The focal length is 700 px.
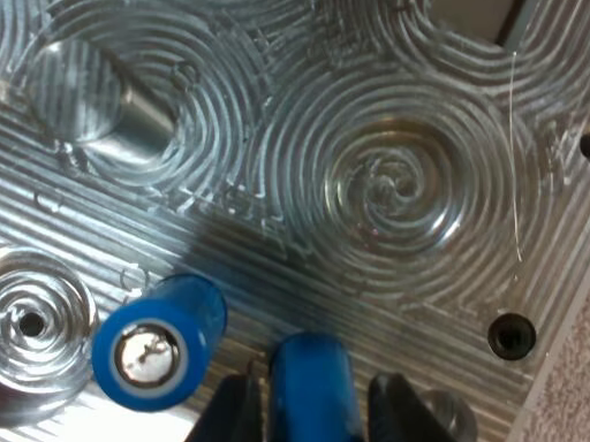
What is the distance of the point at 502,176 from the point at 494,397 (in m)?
0.05

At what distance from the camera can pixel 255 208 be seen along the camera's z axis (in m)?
0.15

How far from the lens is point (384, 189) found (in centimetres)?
15.7

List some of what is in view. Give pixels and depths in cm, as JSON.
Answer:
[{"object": "empty pocket", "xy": [4, 329], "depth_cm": 15.5}]

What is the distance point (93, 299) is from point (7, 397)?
1.17 inches

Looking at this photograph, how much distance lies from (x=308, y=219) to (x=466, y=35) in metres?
0.05

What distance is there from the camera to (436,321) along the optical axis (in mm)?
157

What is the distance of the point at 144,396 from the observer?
11.1 centimetres

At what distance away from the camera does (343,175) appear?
0.512 ft

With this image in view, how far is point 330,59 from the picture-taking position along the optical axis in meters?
0.15

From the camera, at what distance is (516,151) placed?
0.514 feet

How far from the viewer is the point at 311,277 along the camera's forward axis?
15.7 cm

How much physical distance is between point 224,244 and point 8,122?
54mm

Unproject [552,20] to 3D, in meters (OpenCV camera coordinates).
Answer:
(0.056, -0.044, 0.156)

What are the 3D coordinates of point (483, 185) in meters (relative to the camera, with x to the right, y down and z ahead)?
(0.042, -0.008, 0.157)
